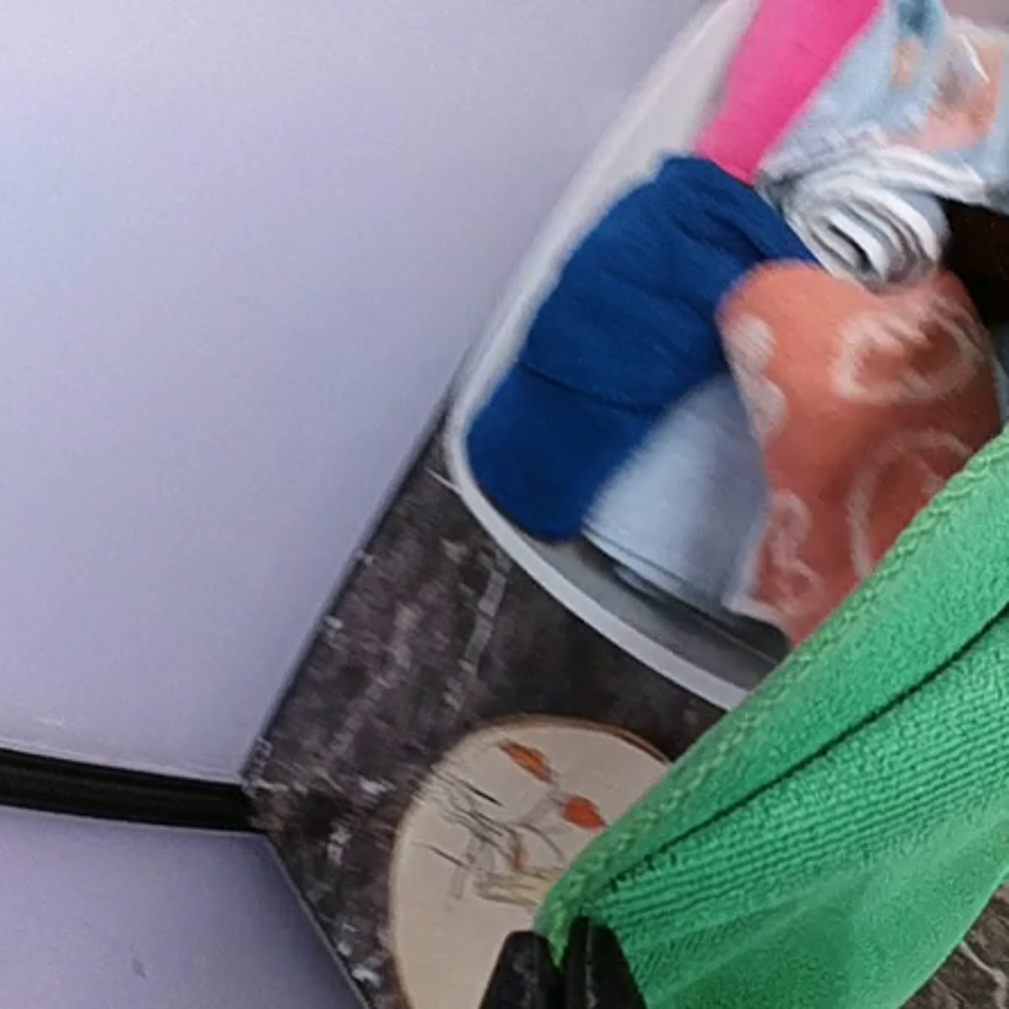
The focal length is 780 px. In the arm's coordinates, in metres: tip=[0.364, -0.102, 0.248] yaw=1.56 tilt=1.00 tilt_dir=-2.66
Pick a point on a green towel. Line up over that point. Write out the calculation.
Green towel: pixel (748, 896)
Spot straight below the gripper: (919, 873)
Offset right in the image ≈ 0.023 m (measured in the arm's xy plane; from this camera angle, the point appears left of the landing spot)
Offset up in the image ≈ 0.007 m (measured in the arm's xy plane; from this camera angle, the point appears below the landing spot)
Image right, in the arm's axes = (cos(yaw), sin(yaw)) = (cos(1.56), sin(1.56)) = (0.011, 1.000)
Image up, in the arm's axes = (-sin(yaw), cos(yaw)) = (-1.000, 0.011)
Move = offset right × image right + offset up × image up = 0.023 × (0.011, 1.000) + 0.007 × (-1.000, 0.011) = (-0.007, 0.023) m
New position = tip + move = (0.364, -0.102) + (-0.007, 0.023) = (0.357, -0.079) m
Length of the move = √((-0.007)² + 0.023²) = 0.024 m
Lined up before moving (within 0.02 m)? 0.024 ≥ 0.02, so no
